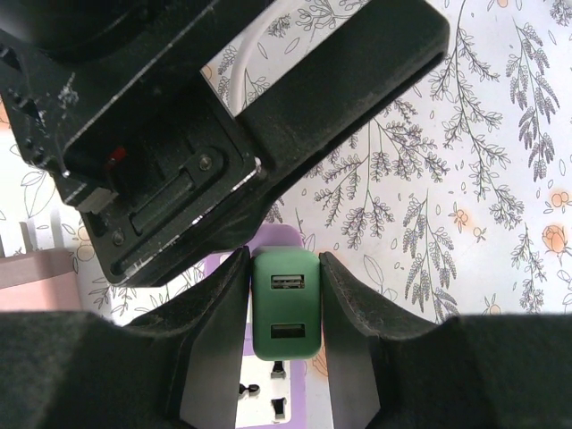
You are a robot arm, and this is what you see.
Input: Depth reading at the green plug located at (286, 313)?
a) 0.128 meters
b) 0.587 meters
c) 0.274 meters
d) 0.060 meters
Output: a)
Input: Depth-wise, point (74, 231) or the black housing located at (161, 170): which comes first?
a) point (74, 231)
b) the black housing located at (161, 170)
Output: b)
Input: Which object, point (21, 94) or point (488, 174), has more distance to the camera?
a) point (21, 94)
b) point (488, 174)
Output: b)
Input: I need to know: is point (236, 386) over 0.06 meters from the camera?
a) No
b) Yes
Output: b)
Input: Looking at this photo, what's the depth of point (434, 221)?
a) 0.484 meters
b) 0.222 meters
c) 0.102 meters
d) 0.047 meters
Output: b)
Input: If I'm looking through this camera, how far away is point (414, 185)?
a) 0.855 meters
b) 0.221 meters
c) 0.112 meters
d) 0.435 meters
Output: b)
